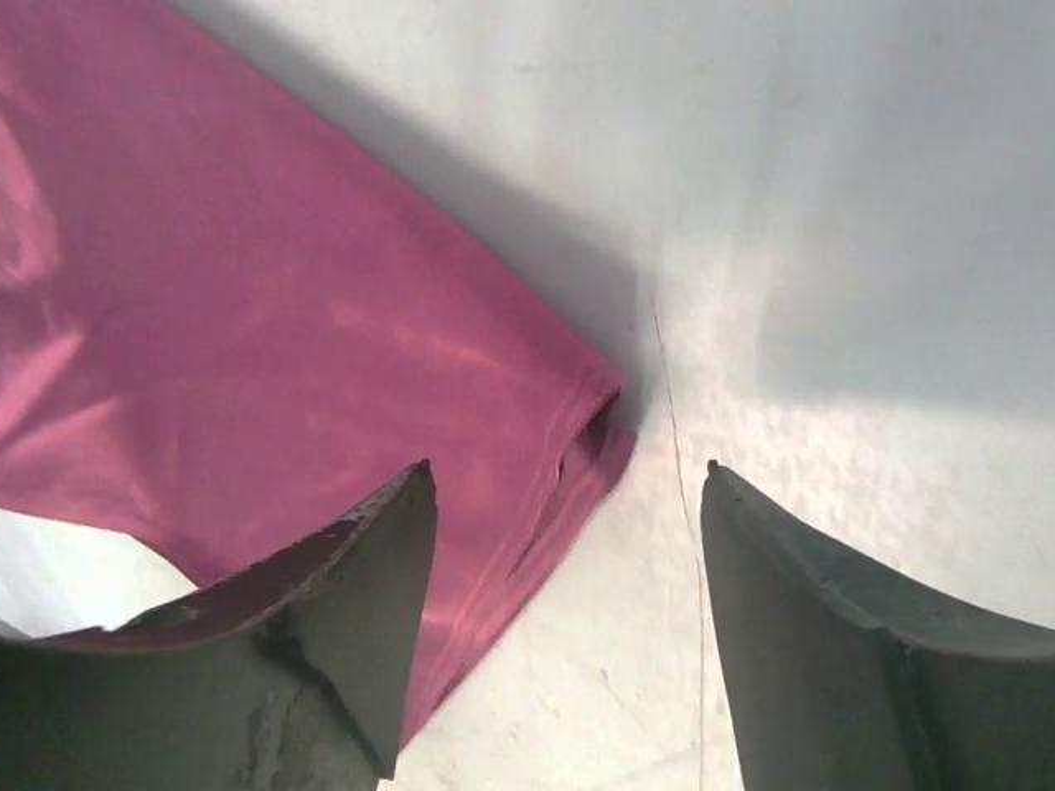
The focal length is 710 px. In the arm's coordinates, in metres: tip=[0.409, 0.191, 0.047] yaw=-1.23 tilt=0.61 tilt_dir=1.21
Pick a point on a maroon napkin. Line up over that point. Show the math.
Maroon napkin: at (251, 336)
Going straight down, the gripper lands at: (633, 403)
Offset right in the picture ≈ -0.134 m
Offset up in the picture ≈ -0.010 m (measured in the arm's xy plane; from this camera angle, the point appears above the landing spot)
Picture right, in the arm's axes = (cos(yaw), sin(yaw)) = (cos(-1.23), sin(-1.23)) = (0.334, -0.942)
Picture up, in the arm's axes = (-sin(yaw), cos(yaw)) = (0.942, 0.334)
Move = offset right · picture right + offset up · picture up = -0.134 · (0.334, -0.942) + (-0.010) · (0.942, 0.334) = (-0.054, 0.123) m
New position = tip + move = (0.409, 0.191) + (-0.054, 0.123) = (0.355, 0.314) m
Length of the move = √((-0.054)² + 0.123²) = 0.134 m
Already lined up (within 0.02 m)? 0.134 ≥ 0.02, so no
